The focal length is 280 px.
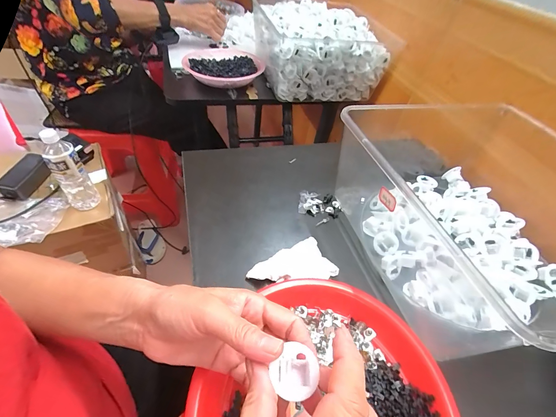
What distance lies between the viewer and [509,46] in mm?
433

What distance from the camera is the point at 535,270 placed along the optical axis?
37.1 centimetres

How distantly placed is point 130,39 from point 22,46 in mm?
282

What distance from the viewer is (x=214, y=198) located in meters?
0.430

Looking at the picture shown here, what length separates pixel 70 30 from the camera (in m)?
0.741

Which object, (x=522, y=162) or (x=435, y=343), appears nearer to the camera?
(x=435, y=343)

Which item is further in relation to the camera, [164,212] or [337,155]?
[164,212]

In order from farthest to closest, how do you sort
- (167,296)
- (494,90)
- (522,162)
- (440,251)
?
(494,90) > (522,162) > (440,251) > (167,296)

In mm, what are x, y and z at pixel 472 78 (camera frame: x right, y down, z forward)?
(375, -251, 536)

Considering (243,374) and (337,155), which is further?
(337,155)

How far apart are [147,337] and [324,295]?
7.29 inches

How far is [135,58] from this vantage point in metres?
0.942

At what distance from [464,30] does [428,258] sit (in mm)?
430

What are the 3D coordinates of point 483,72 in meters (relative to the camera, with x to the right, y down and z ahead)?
(0.380, -0.251, 0.514)

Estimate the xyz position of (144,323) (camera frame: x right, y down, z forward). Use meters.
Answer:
(-0.101, 0.087, 0.210)

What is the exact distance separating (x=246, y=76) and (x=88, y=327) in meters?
0.565

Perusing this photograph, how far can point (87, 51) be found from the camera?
2.570 feet

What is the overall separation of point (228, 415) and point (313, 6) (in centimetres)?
80.7

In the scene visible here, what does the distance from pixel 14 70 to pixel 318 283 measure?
1.305 m

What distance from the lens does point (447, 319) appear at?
12.62 inches

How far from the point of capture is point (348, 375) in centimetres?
13.8

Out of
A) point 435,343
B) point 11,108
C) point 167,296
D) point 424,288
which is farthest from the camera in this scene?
point 11,108

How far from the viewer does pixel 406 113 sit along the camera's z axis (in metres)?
0.571
